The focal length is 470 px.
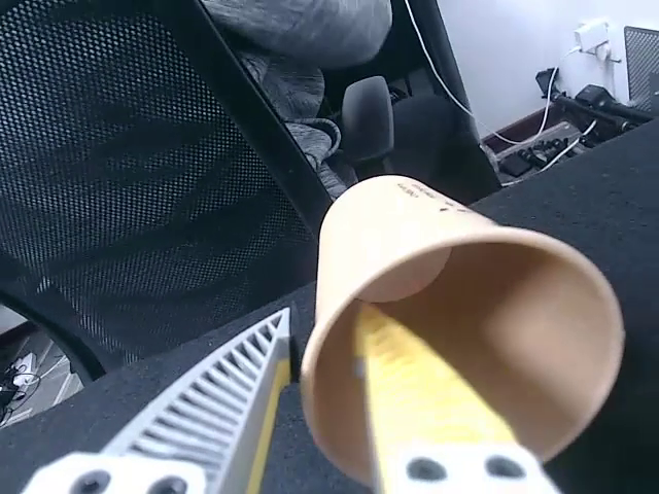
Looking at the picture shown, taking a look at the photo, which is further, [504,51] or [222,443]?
[504,51]

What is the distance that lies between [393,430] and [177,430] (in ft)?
0.129

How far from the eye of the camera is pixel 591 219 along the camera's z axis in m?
0.179

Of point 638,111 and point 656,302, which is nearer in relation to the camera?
point 656,302

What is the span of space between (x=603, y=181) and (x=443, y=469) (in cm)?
16.5

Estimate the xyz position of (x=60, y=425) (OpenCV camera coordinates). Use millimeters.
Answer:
(-123, 88, 224)

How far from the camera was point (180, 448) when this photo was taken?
82mm

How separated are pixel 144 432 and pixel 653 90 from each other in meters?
1.360

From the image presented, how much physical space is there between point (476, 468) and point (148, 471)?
50 mm

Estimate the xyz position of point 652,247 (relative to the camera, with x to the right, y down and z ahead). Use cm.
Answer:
(11.3, 0.2, 15.8)

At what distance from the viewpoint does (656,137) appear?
198 millimetres

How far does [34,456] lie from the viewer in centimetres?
21.5

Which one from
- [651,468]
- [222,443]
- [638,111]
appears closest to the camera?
[222,443]

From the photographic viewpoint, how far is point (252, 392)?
9.5cm

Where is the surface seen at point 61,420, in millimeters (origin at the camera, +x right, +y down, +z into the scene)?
(-124, 86, 226)

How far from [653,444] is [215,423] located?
11.0cm

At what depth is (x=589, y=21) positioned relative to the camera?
115.9cm

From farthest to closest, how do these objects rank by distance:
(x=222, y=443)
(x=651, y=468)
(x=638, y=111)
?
(x=638, y=111) → (x=651, y=468) → (x=222, y=443)

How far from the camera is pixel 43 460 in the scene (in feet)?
0.691

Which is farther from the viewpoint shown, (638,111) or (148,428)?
(638,111)

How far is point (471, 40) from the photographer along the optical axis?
4.143ft

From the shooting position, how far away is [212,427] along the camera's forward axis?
0.087 meters

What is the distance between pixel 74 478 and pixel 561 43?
150.3 centimetres
